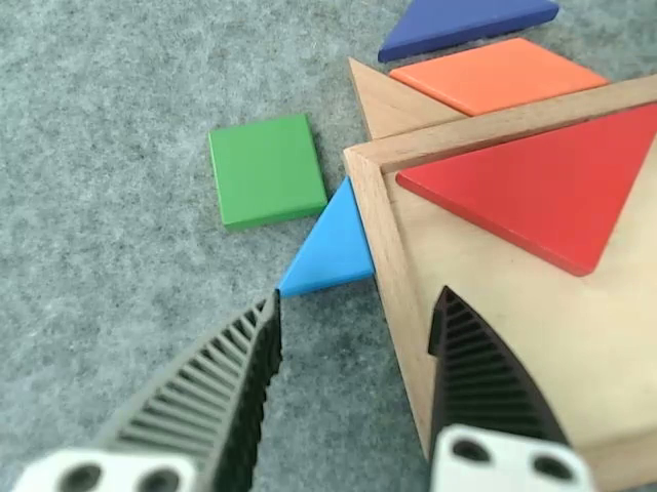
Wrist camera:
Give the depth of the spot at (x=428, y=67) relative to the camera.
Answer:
It's 15.5 centimetres away.
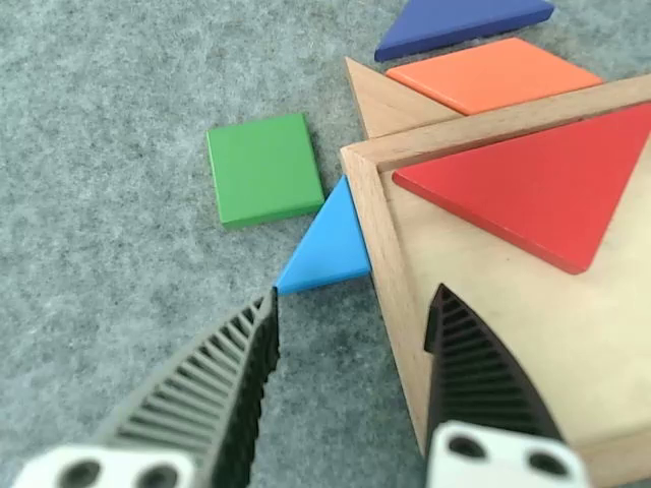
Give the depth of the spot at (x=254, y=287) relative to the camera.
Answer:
It's 13.9 centimetres away.
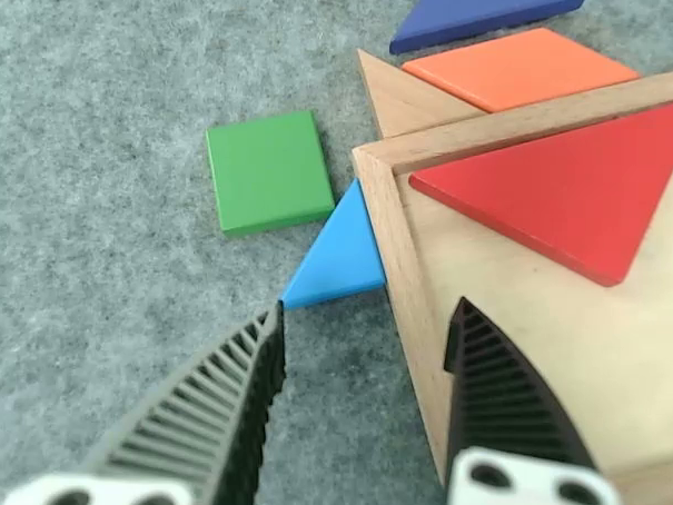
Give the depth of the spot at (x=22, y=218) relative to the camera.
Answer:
It's 14.0 centimetres away.
